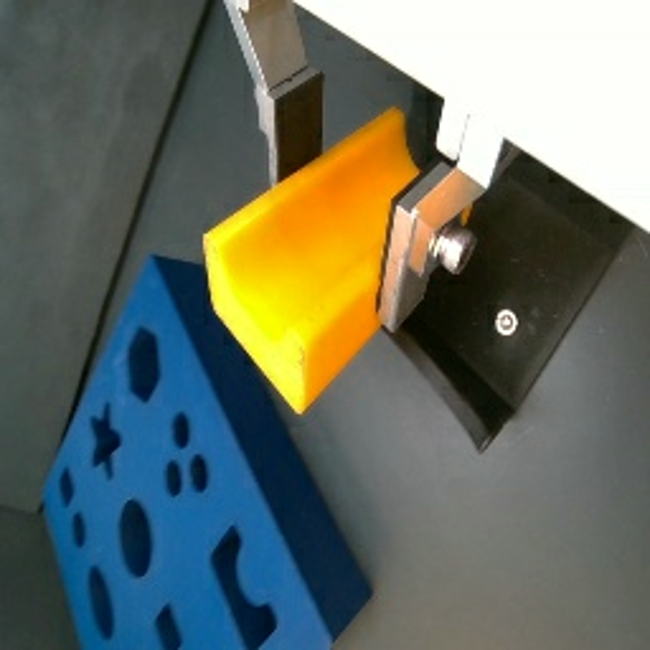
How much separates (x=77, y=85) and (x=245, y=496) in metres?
0.297

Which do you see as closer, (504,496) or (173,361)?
(504,496)

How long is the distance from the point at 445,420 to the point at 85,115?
0.348m

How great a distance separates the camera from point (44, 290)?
387mm

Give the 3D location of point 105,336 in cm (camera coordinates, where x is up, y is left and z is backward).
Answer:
(-0.7, 22.0, -41.0)

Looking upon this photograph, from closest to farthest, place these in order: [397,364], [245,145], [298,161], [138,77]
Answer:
[298,161]
[397,364]
[245,145]
[138,77]

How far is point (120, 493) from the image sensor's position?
0.999 ft

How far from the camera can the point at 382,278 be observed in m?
0.125

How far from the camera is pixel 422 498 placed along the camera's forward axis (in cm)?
22.9

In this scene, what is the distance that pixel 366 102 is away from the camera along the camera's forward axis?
10.00 inches

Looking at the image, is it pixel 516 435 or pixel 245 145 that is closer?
pixel 516 435

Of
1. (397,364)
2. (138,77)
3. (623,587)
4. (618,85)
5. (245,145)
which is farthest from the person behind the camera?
(138,77)

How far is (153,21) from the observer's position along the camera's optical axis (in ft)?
1.069

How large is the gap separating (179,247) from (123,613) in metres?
0.224

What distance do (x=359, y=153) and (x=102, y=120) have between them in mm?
286

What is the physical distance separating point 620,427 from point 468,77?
167mm

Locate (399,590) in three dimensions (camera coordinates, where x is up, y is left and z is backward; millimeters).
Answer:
(-117, -49, -234)

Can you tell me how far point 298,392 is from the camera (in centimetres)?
12.5

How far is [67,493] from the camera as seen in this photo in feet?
1.177

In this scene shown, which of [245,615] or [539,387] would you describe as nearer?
[539,387]

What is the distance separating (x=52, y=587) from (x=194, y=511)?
30.0cm

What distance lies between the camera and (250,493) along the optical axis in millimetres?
234

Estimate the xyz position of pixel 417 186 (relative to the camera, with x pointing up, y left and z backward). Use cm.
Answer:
(2.9, -2.8, -10.9)
